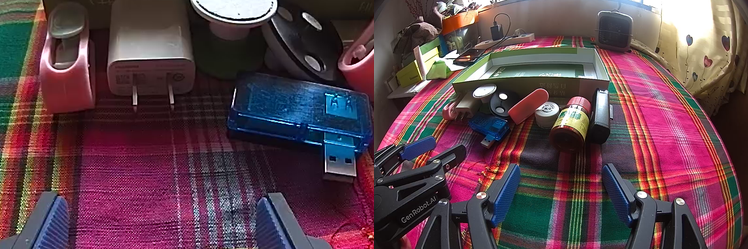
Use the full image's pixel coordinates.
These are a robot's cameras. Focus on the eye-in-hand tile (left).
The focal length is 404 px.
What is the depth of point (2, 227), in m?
0.122
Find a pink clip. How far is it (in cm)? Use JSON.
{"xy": [68, 63], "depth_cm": 14.6}
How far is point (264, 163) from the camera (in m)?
0.138
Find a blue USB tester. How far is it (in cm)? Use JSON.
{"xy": [300, 112], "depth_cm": 13.7}
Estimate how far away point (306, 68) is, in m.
0.144
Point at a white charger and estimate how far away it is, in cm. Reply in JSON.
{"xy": [151, 47], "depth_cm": 15.1}
